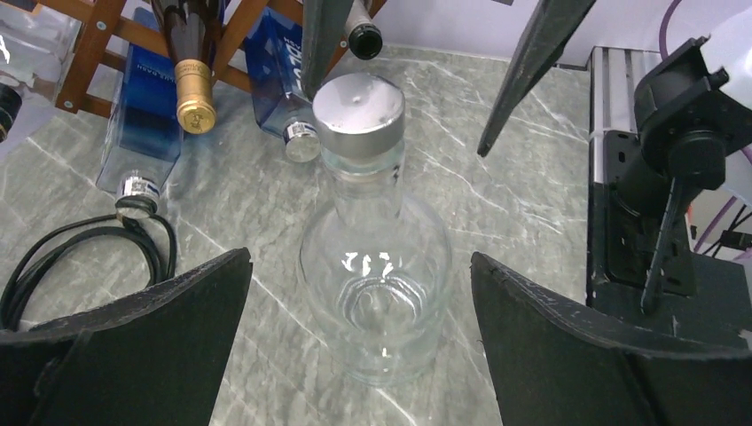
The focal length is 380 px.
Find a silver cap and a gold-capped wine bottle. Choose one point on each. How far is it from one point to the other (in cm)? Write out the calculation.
Silver cap: at (358, 101), depth: about 13.4 cm
Gold-capped wine bottle: at (189, 18), depth: about 36.1 cm
Difference in the image plane: about 22.6 cm
Depth difference = 36.1 - 13.4 = 22.7 cm
Distance = sqrt(difference in the image plane^2 + depth difference^2) = sqrt(22.6^2 + 22.7^2) = 32.0 cm
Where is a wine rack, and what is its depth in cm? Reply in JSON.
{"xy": [92, 46], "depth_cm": 37.5}
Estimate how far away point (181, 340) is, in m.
0.10
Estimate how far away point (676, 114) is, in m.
0.28
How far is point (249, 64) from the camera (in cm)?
44.9
